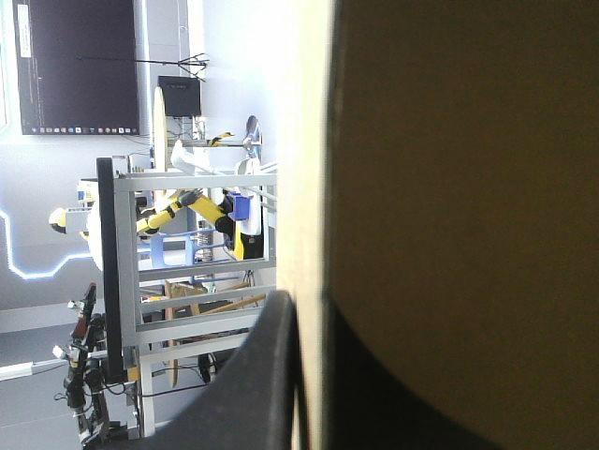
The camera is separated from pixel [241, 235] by 3.30 m.
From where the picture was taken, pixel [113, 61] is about 5.23 m away.
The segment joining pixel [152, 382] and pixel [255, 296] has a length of 1.26 m.
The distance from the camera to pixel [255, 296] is 3.35 m.
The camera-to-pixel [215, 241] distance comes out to 4.94 m.
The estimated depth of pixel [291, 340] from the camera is 0.10 m.
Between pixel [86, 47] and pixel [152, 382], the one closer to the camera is pixel [152, 382].
